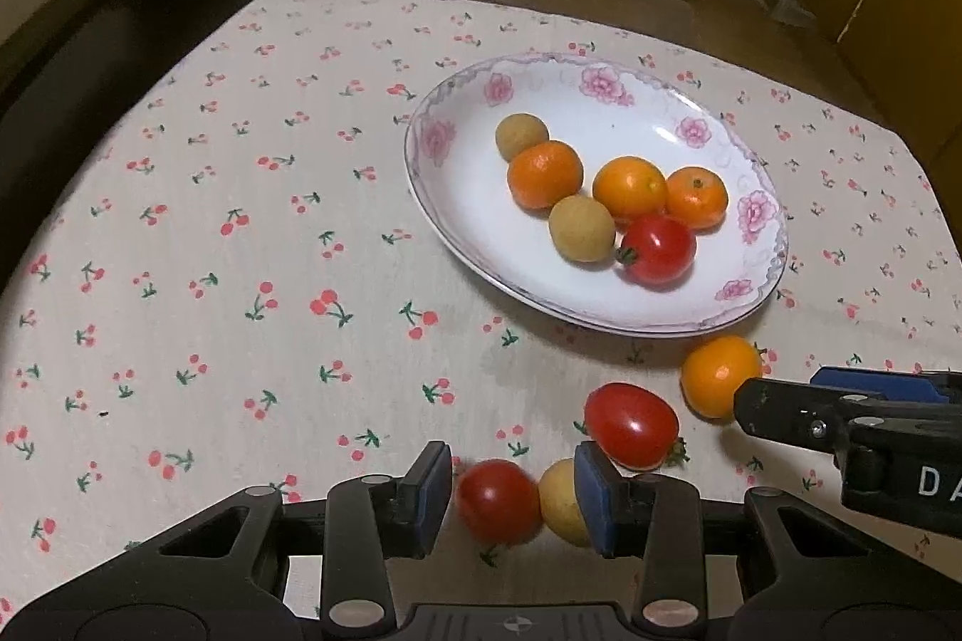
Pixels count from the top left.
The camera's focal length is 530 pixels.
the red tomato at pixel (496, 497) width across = 3 cm
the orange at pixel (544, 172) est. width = 3 cm
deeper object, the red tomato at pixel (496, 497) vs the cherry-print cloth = The cherry-print cloth
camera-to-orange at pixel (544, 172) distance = 22 cm
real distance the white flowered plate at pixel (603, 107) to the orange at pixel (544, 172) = 10 cm
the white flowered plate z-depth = 29 cm
